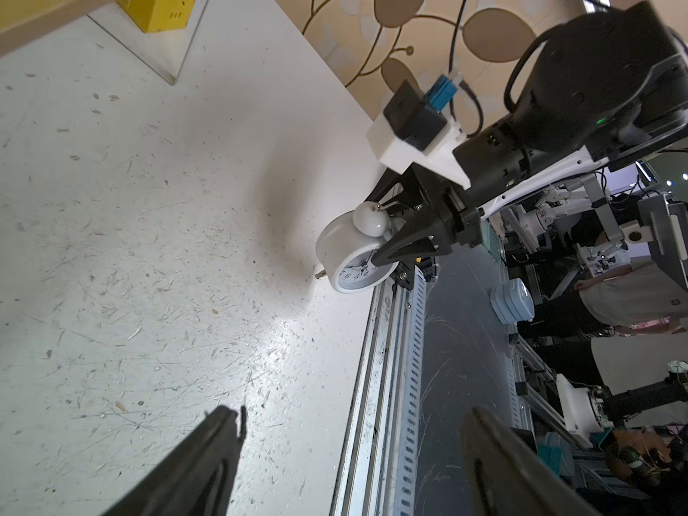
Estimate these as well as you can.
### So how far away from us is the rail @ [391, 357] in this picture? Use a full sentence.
The distance from the camera to the rail @ [391, 357] is 42.7 cm.

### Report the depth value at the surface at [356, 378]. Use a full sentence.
Seen from the camera, the surface at [356, 378] lies at a depth of 37.5 cm.

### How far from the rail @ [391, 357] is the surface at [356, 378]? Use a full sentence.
distance from the surface at [356, 378] to the rail @ [391, 357] is roughly 7.6 cm

